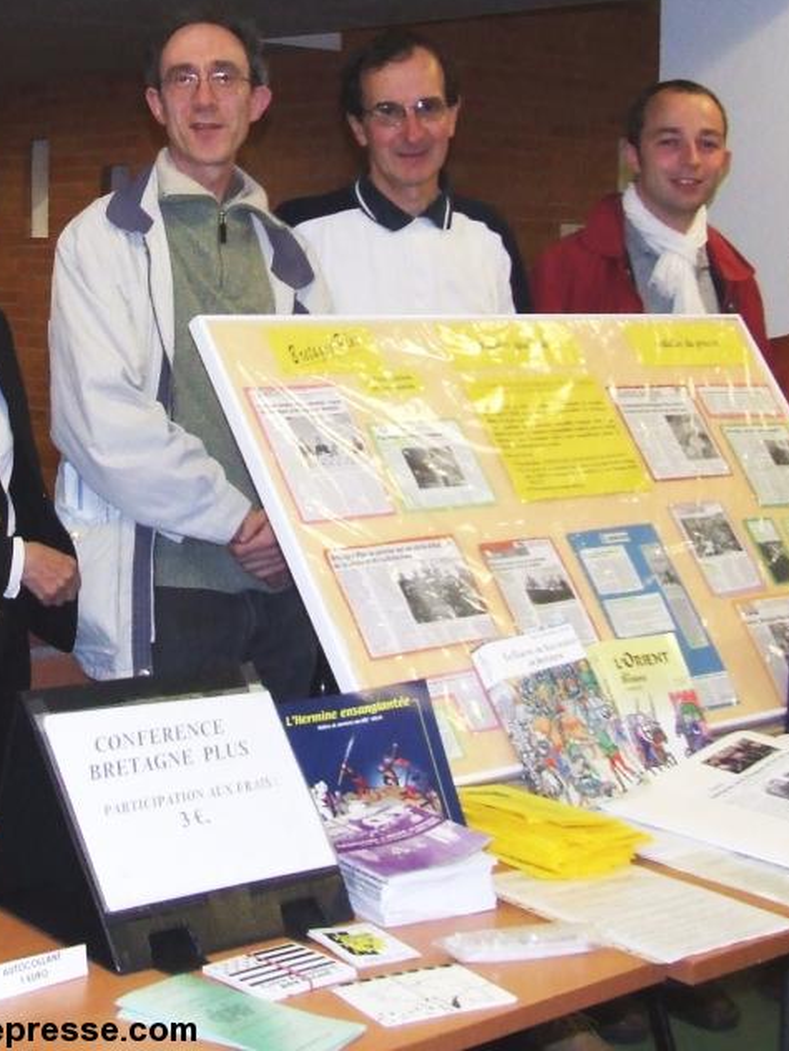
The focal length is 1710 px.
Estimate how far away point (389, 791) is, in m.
2.053
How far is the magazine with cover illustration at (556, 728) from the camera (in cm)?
235.2
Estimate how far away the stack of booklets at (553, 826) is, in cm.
212.5
